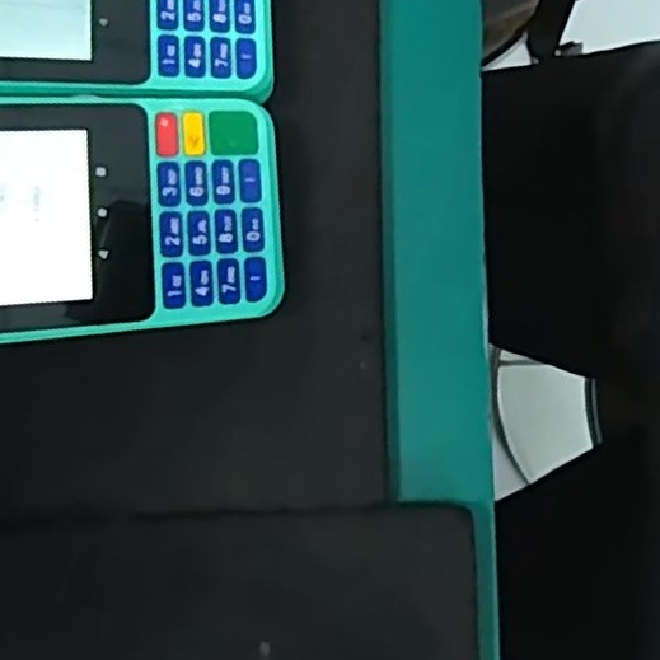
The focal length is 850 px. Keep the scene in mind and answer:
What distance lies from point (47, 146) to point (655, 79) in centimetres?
33.3

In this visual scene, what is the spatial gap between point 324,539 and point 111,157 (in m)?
0.140

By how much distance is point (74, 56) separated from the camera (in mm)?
268

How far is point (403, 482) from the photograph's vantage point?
0.975ft

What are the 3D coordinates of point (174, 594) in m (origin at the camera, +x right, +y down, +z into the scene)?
(-0.048, 0.081, 0.294)

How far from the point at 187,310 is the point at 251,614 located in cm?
10.0

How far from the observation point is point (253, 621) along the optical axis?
292 mm

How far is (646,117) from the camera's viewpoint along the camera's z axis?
0.445 metres

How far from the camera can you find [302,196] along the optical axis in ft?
0.993

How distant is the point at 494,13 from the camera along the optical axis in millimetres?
596

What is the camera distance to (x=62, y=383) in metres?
0.303

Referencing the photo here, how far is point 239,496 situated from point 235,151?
113 millimetres

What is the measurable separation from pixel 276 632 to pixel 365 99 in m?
0.181

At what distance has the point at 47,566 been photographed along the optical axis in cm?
29.5

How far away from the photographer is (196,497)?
295mm

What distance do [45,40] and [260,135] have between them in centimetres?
7.3

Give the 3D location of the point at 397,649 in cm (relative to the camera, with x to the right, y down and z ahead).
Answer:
(2.3, 9.8, 28.5)

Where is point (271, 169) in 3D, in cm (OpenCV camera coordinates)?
(-1.9, -5.4, 27.8)
